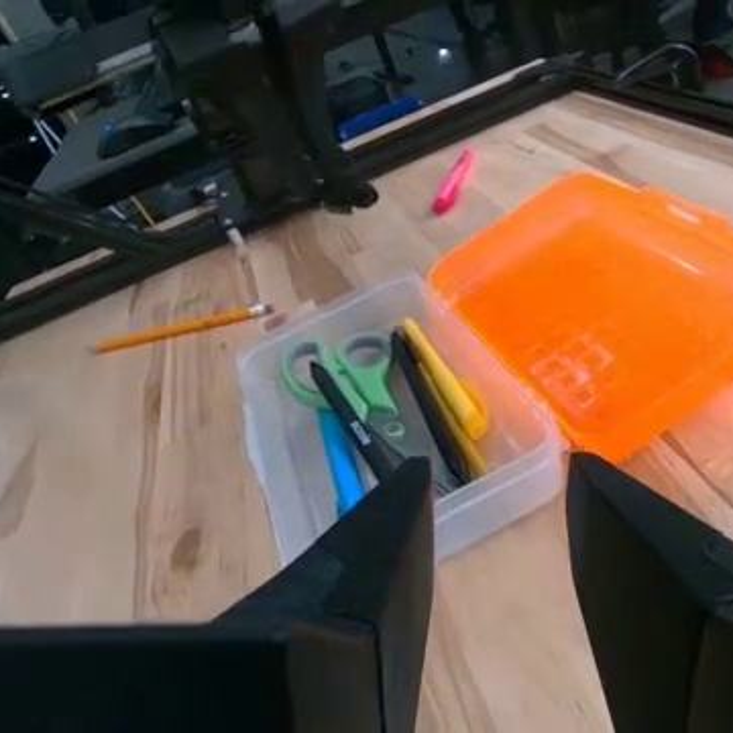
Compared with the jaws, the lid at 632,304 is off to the right.
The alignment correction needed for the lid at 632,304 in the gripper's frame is 0.104 metres right and 0.046 metres down.
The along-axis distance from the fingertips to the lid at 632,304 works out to 0.275 metres.
